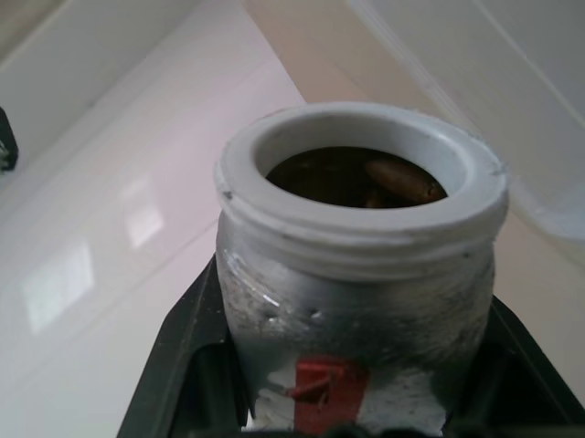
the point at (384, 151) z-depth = 2.5 inches.
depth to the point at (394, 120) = 2.5 inches.
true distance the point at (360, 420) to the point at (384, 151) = 1.9 inches.
